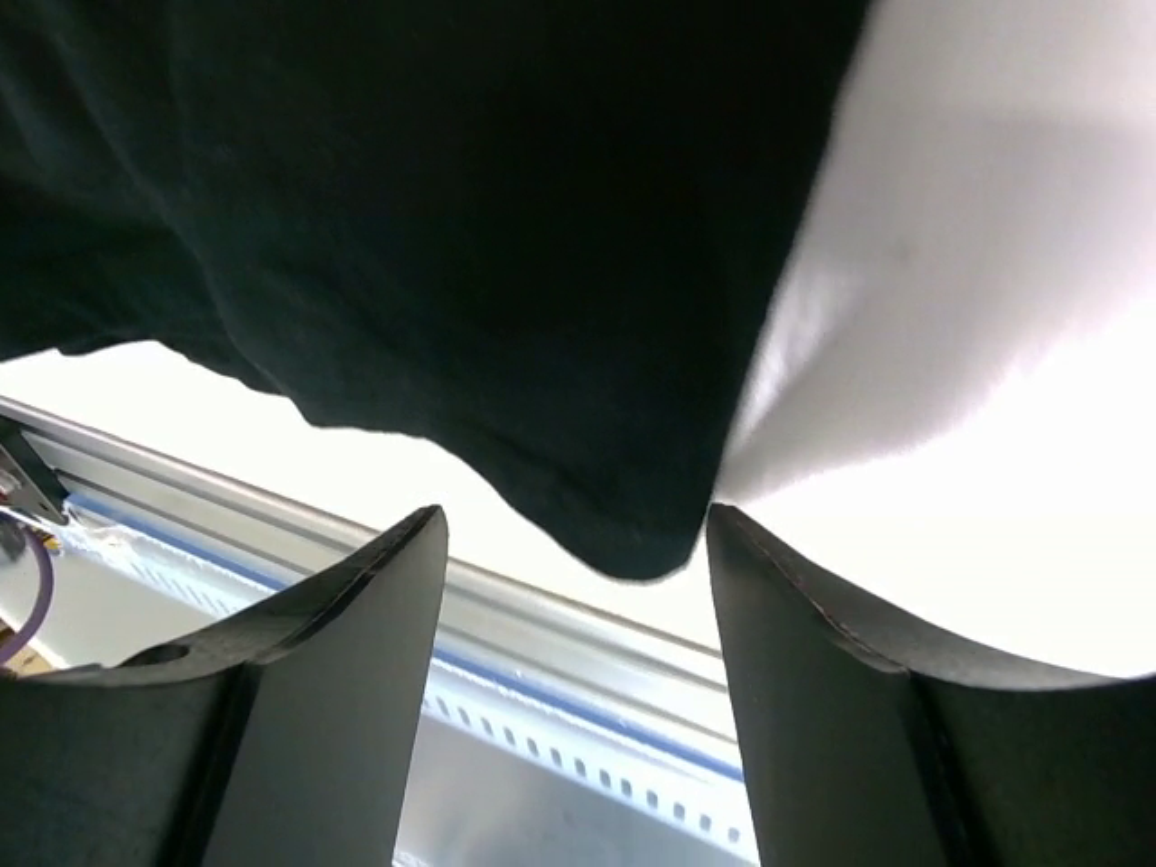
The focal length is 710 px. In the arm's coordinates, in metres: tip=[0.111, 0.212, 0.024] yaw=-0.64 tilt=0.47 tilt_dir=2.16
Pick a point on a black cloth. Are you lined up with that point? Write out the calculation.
Black cloth: at (492, 226)
Spot straight below the gripper: (588, 503)
Gap right in the picture ≈ -0.016 m
Gap up in the picture ≈ 0.062 m
Picture right, in the arm's axes = (cos(yaw), sin(yaw)) = (cos(-0.64), sin(-0.64)) = (0.802, -0.597)
Picture up, in the arm's axes = (-sin(yaw), cos(yaw)) = (0.597, 0.802)
Move = gap right · picture right + gap up · picture up = -0.016 · (0.802, -0.597) + 0.062 · (0.597, 0.802) = (0.024, 0.059) m
Target = tip + move = (0.111, 0.212) + (0.024, 0.059) = (0.135, 0.271) m
Distance to move = √(0.024² + 0.059²) = 0.064 m
Lined up (within 0.02 m)? 0.064 ≥ 0.02, so no
